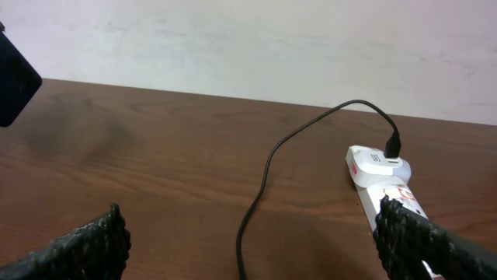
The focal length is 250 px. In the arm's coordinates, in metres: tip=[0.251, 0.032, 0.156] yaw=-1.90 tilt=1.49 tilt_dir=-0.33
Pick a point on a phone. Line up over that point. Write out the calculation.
Phone: pixel (19, 77)
Spot straight below the gripper: below the image
Gap right in the image: about -0.253 m
Gap up in the image: about 0.205 m
Image right, in the arm's axes = (cos(yaw), sin(yaw)) = (cos(-1.90), sin(-1.90)) = (-0.323, -0.946)
Image up, in the arm's axes = (-sin(yaw), cos(yaw)) = (0.946, -0.323)
Move = gap right * image right + gap up * image up = -0.253 * (-0.323, -0.946) + 0.205 * (0.946, -0.323) = (0.276, 0.173) m
Target = tip + move = (0.251, 0.032) + (0.276, 0.173) = (0.527, 0.205) m
Length of the move = sqrt(0.276^2 + 0.173^2) = 0.326 m
Lined up before the move (within 0.02 m)? 0.326 >= 0.02, so no
